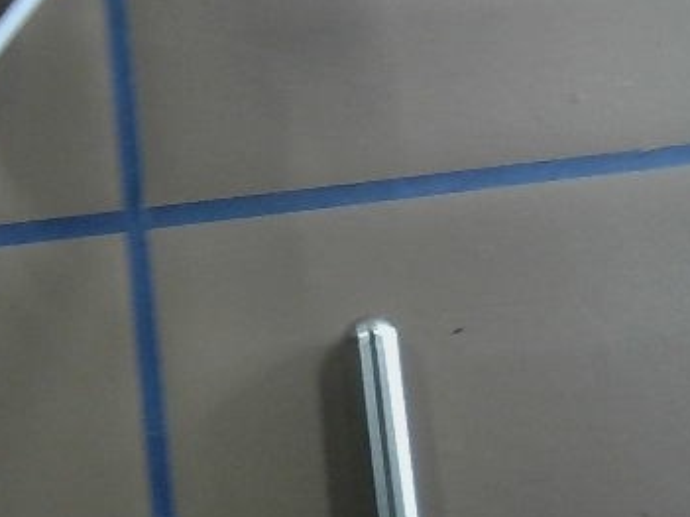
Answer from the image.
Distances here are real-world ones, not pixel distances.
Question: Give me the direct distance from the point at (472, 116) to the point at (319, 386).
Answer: 14.2 cm

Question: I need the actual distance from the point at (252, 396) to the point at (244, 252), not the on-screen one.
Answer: 6.3 cm

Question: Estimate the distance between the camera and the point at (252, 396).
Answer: 39.3 cm

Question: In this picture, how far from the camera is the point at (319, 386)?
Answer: 39.7 cm

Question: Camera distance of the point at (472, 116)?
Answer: 42.4 cm

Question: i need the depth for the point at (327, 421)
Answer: 39.4 cm

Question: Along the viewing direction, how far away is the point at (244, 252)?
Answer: 40.4 cm

